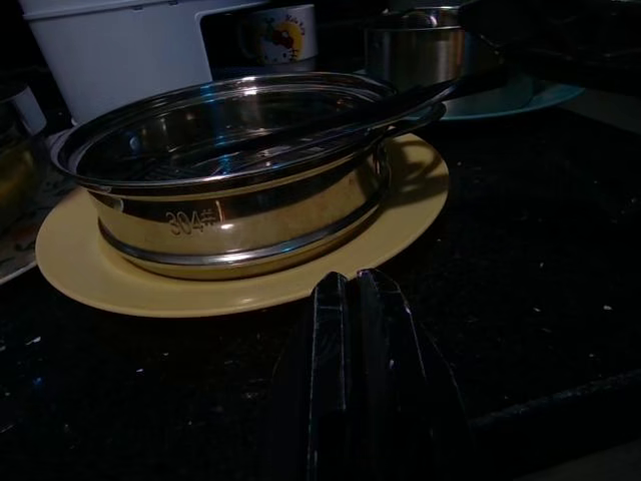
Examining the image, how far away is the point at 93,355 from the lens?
0.16m

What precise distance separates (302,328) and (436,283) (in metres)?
0.11

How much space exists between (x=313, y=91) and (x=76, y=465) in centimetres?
22.3

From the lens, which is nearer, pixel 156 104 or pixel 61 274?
pixel 61 274

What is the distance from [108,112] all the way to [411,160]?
0.18 metres

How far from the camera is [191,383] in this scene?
0.15 meters

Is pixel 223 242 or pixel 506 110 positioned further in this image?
pixel 506 110

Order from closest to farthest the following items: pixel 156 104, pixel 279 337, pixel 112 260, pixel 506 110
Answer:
pixel 279 337 < pixel 112 260 < pixel 156 104 < pixel 506 110

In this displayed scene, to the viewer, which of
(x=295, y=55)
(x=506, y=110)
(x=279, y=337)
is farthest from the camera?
(x=295, y=55)

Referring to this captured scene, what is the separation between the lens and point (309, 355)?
0.241ft

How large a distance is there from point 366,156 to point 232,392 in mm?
113

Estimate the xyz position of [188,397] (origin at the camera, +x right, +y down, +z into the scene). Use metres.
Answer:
(-0.048, 0.056, 0.141)

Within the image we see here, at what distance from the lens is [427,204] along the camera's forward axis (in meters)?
0.20

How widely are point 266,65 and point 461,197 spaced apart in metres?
0.41

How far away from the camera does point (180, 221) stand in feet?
0.54

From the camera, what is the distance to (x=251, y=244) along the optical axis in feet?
0.56

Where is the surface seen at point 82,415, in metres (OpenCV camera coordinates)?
(-0.084, 0.062, 0.139)

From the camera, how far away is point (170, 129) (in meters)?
0.25

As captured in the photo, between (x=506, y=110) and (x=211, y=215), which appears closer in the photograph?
(x=211, y=215)

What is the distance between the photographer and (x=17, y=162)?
225mm

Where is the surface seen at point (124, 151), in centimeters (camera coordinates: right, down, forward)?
(-11.5, -4.9, 23.1)

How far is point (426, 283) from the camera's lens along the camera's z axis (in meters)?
0.17
